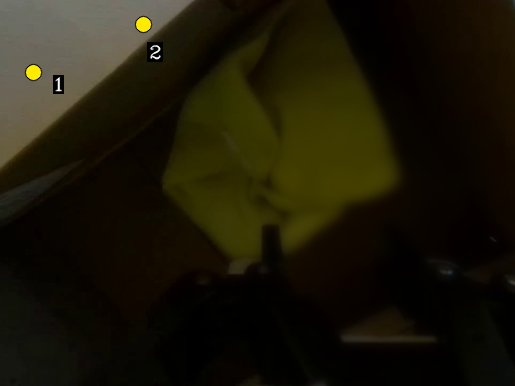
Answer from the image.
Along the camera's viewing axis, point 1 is 43 cm out.
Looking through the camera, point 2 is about 40 cm away.
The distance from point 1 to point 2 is 13 cm.
